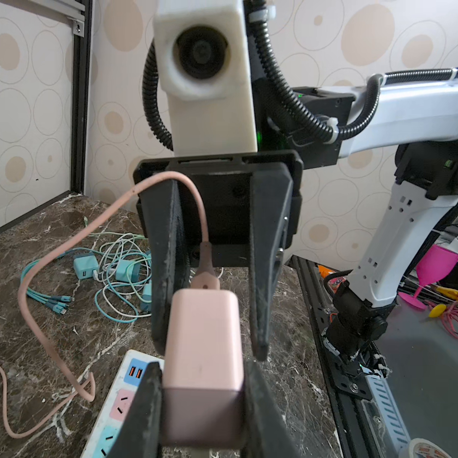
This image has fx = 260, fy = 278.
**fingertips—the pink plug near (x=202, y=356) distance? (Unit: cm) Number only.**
2.0

